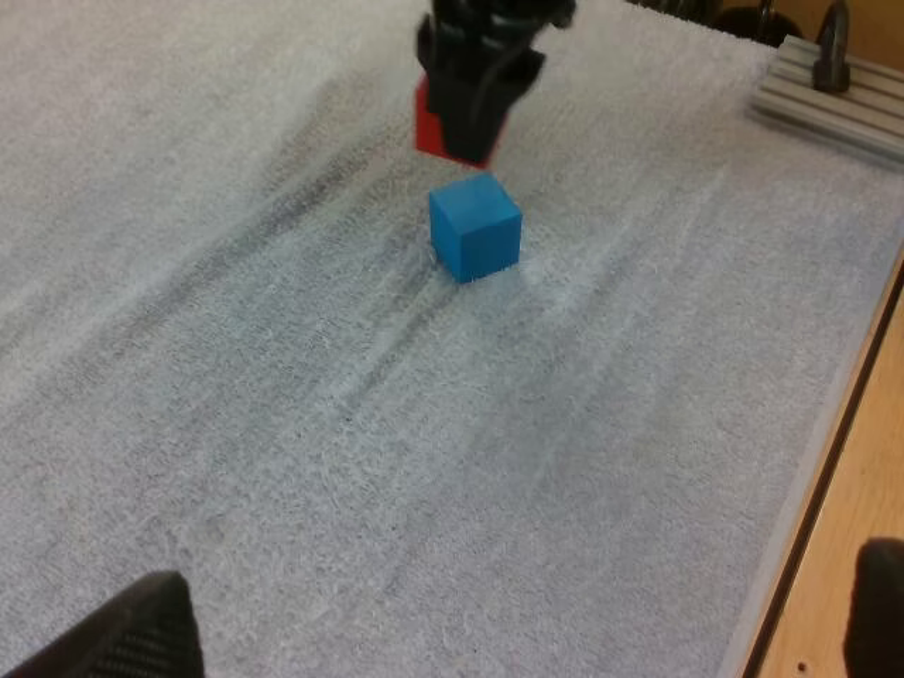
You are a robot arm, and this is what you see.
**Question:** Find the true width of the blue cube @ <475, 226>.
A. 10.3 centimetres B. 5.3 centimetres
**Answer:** B

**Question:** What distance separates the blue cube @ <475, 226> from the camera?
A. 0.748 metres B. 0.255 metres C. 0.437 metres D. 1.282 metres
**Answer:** C

